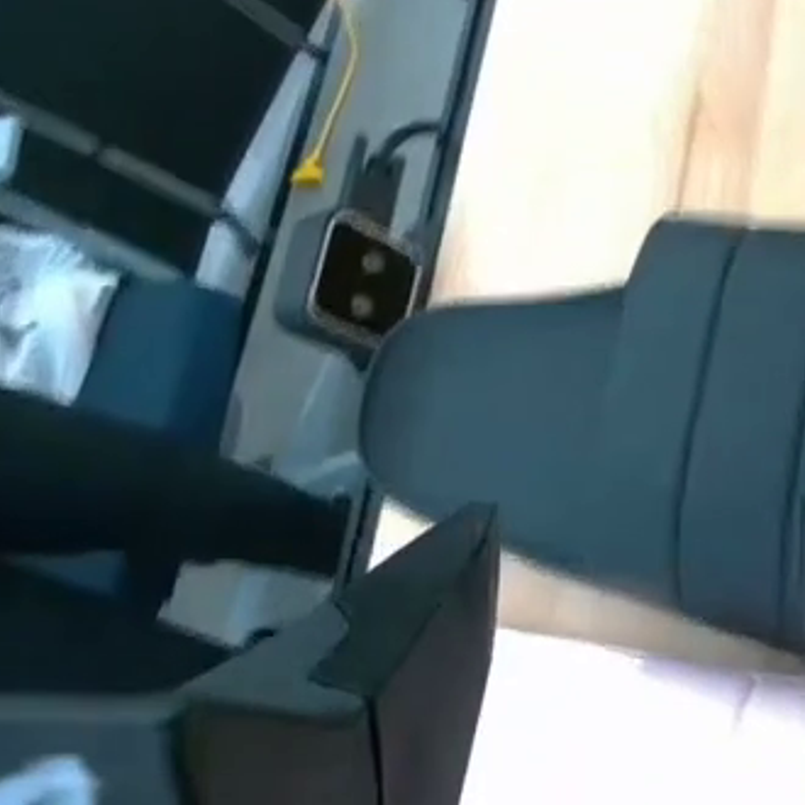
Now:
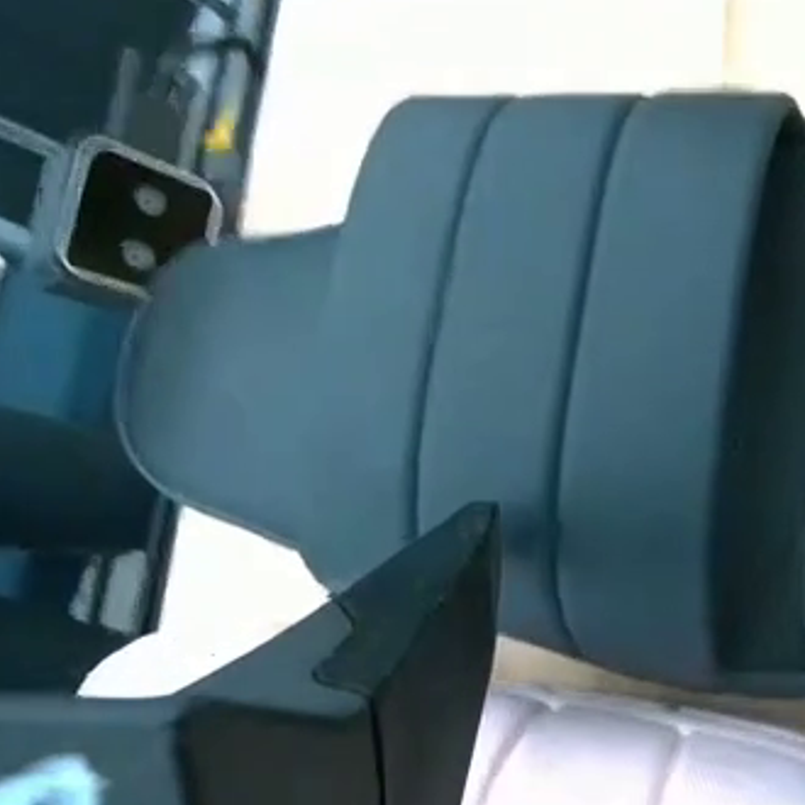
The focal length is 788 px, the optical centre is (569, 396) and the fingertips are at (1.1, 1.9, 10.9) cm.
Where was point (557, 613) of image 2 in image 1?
[785, 610]
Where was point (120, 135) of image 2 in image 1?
[347, 207]
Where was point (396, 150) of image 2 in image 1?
[663, 262]
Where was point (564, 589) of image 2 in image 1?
[791, 590]
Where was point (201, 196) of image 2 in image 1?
[408, 260]
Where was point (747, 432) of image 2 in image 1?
out of view
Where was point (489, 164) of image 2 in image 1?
[738, 277]
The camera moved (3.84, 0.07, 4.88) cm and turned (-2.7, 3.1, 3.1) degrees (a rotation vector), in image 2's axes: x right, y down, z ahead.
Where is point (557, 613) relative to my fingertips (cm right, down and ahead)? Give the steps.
Match in image 1: (785, 610)
Lens distortion: small
Without the rotation = (785, 610) rotated by (2.7, -3.1, -3.1) degrees = (748, 558)
Shift in x = 748 - 557 = 191 px
Pixels from centre = 748 - 569 = 179 px
Depth = (focal length * move right - pixels from centre * move ahead) / shift = (788 * 3.84 - 179 * 4.88) / 191 = (3025.92 - 873.52) / 191 = 2152.4 / 191 = 11.3 cm
Right of the camera = (x - centre x) * depth / focal length = (557 - 569) * 11.3 / 788 = -0.2 cm
Down from the camera = (y - centre y) * depth / focal length = (613 - 396) * 11.3 / 788 = 3.1 cm
Offset = (right, down, depth) - fingertips = (-0.2, 3.1, 11.3) - (1.1, 1.9, 10.9) = (-1.3, 1.2, 0.4) cm
Between the fingers? maybe
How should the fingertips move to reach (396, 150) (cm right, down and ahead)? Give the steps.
Match in image 1: (663, 262)
Lens distortion: small
Without the rotation = (663, 262) rotated by (2.7, -3.1, -3.1) degrees = (612, 220)
Shift in x = 612 - 396 = 216 px
Pixels from centre = 612 - 569 = 43 px
Depth = (focal length * move right - pixels from centre * move ahead) / shift = (788 * 3.84 - 43 * 4.88) / 216 = (3025.92 - 209.84) / 216 = 2816.08 / 216 = 13.0 cm
Right of the camera = (x - centre x) * depth / focal length = (396 - 569) * 13.0 / 788 = -2.9 cm
Down from the camera = (y - centre y) * depth / focal length = (150 - 396) * 13.0 / 788 = -4.1 cm
Offset = (right, down, depth) - fingertips = (-2.9, -4.1, 13.0) - (1.1, 1.9, 10.9) = (-4.0, -6.0, 2.1) cm
Between the fingers? no
